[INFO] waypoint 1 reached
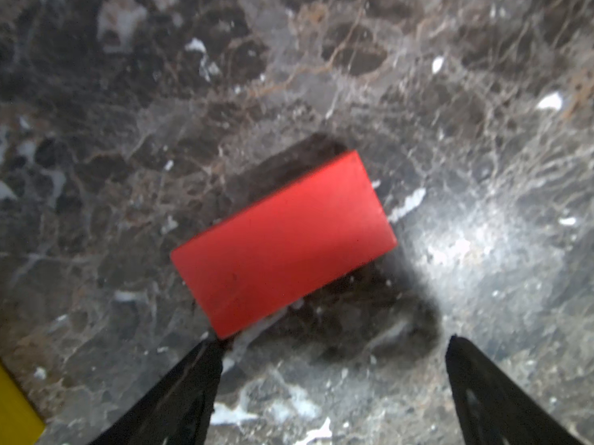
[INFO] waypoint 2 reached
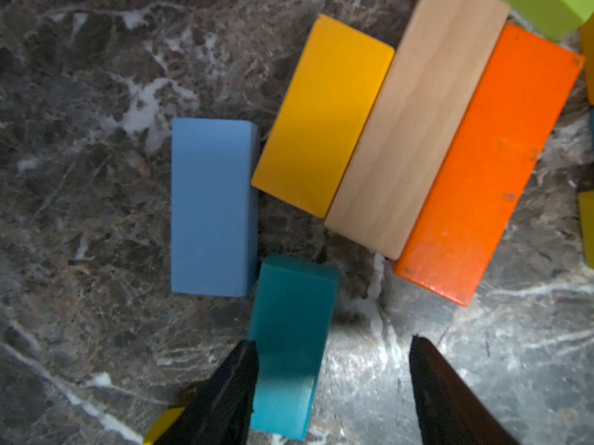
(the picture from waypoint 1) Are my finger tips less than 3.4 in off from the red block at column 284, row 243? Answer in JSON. {"value": true}
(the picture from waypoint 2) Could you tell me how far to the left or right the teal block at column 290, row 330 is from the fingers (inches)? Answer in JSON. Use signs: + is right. {"right_in": -0.6}
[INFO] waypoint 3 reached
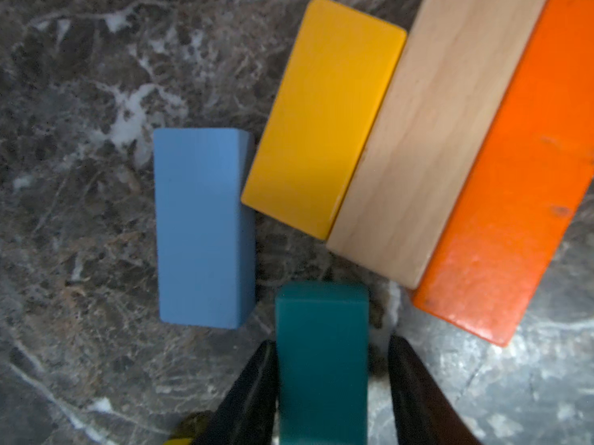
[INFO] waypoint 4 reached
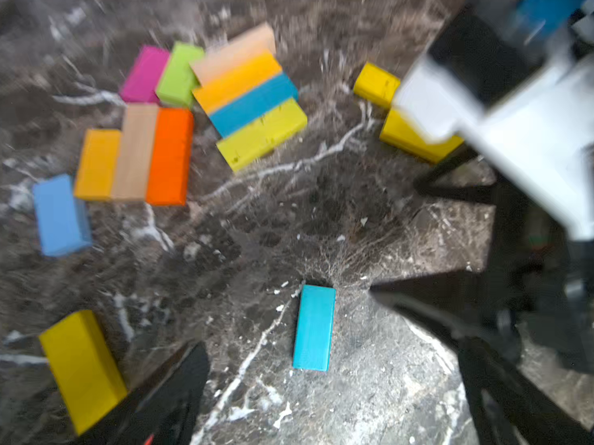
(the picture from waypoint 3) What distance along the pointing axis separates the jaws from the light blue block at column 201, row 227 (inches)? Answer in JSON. {"value_in": 0.4}
